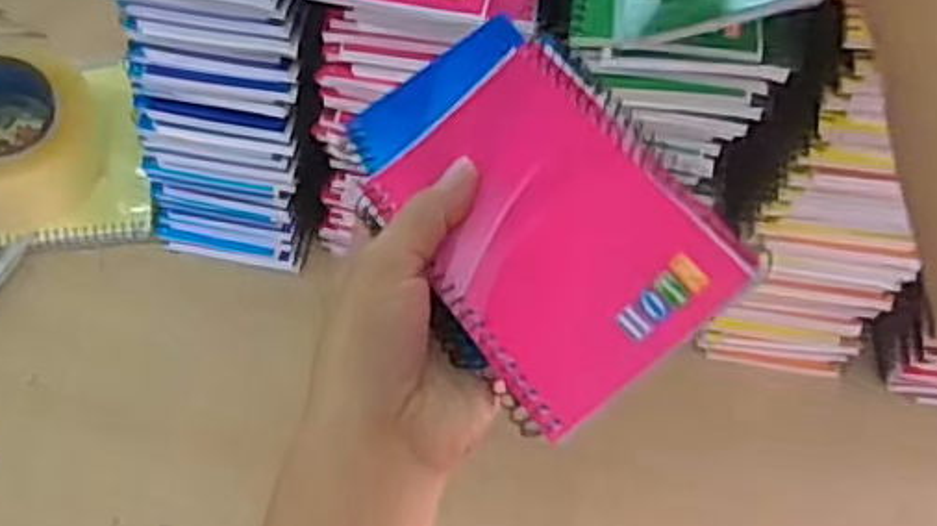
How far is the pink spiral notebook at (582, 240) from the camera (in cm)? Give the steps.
Endpoints: (445, 115), (661, 360)
Physical size ≈ 11.2 cm
Apparent size = √((661 - 445)² + (360 - 115)²) = 327 px
Focal length ≈ 1050 px
Distance from the camera = focal length · physical size / apparent size = 1050 · 11.2 / 327 = 36.0 cm
